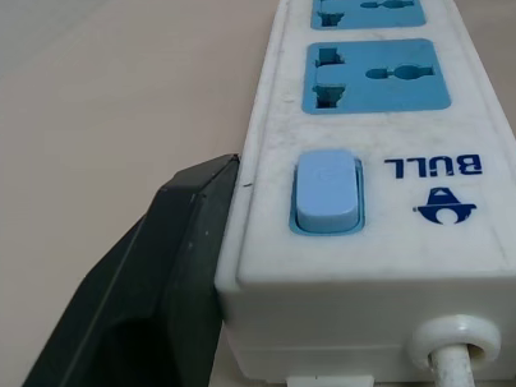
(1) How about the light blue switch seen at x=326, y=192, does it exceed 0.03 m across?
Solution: no
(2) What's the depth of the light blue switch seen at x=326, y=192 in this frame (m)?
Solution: Estimated at 0.085 m.
